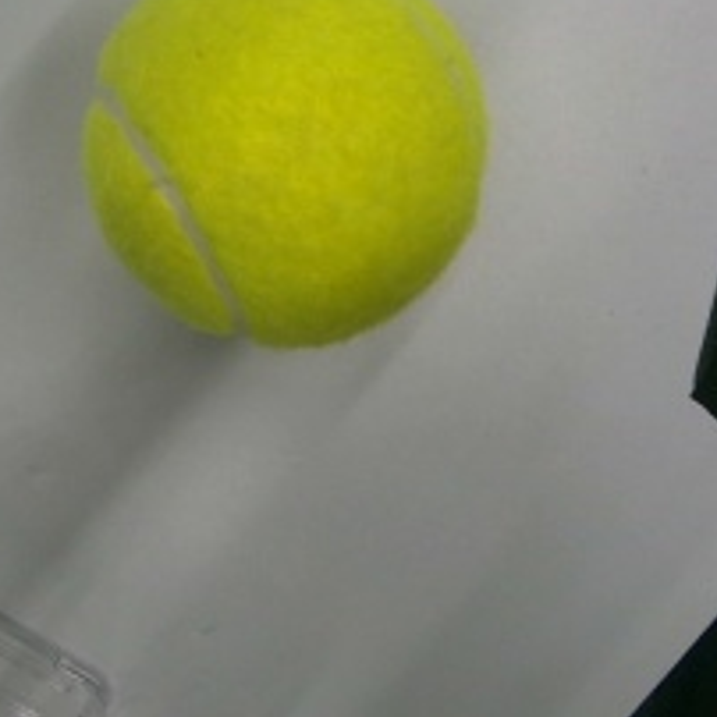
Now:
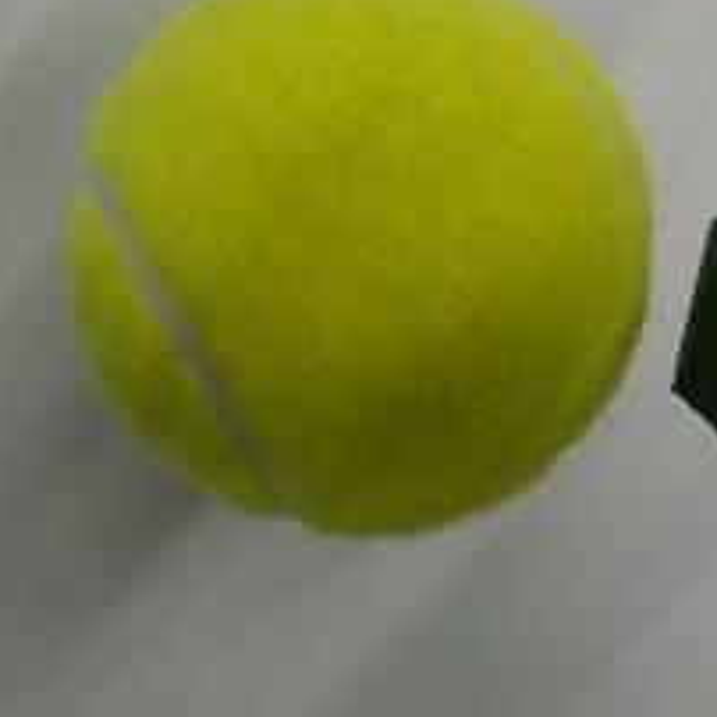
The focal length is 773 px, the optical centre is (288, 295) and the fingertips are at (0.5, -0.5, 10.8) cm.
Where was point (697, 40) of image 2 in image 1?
[559, 17]
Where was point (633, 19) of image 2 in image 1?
[507, 0]
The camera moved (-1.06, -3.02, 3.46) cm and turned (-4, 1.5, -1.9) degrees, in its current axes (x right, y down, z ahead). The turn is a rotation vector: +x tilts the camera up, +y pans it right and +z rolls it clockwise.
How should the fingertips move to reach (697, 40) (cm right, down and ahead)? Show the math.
Match in image 1: (559, 17)
Lens distortion: small
Without the rotation = (559, 17) rotated by (4, -1.5, 1.9) degrees = (554, -34)
Parallax in x = 554 - 697 = -143 px
Pixels from centre = 554 - 288 = 266 px
Depth = (focal length * move right - pixels from centre * move ahead) / parallax = (773 * (-1.06) - 266 * 3.46) / (-143) = (-819.38 - 920.36) / (-143) = -1739.74 / (-143) = 12.2 cm
Right of the camera = (x - centre x) * depth / focal length = (697 - 288) * 12.2 / 773 = 6.5 cm
Down from the camera = (y - centre y) * depth / focal length = (40 - 295) * 12.2 / 773 = -4.0 cm
From the fingertips = (right, down, depth) - fingertips = (6.5, -4.0, 12.2) - (0.5, -0.5, 10.8) = (6.0, -3.5, 1.4) cm
Is that point where the fingertips would close? no
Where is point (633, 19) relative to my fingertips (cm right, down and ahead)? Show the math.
Match in image 1: (507, 0)
Lens distortion: small
Without the rotation = (507, 0) rotated by (4, -1.5, 1.9) degrees = (502, -54)
Parallax in x = 502 - 633 = -131 px
Pixels from centre = 502 - 288 = 214 px
Depth = (focal length * move right - pixels from centre * move ahead) / parallax = (773 * (-1.06) - 214 * 3.46) / (-131) = (-819.38 - 740.44) / (-131) = -1559.82 / (-131) = 11.9 cm
Right of the camera = (x - centre x) * depth / focal length = (633 - 288) * 11.9 / 773 = 5.3 cm
Down from the camera = (y - centre y) * depth / focal length = (19 - 295) * 11.9 / 773 = -4.2 cm
From the fingertips = (right, down, depth) - fingertips = (5.3, -4.2, 11.9) - (0.5, -0.5, 10.8) = (4.8, -3.7, 1.1) cm
Is that point where the fingertips would close? no
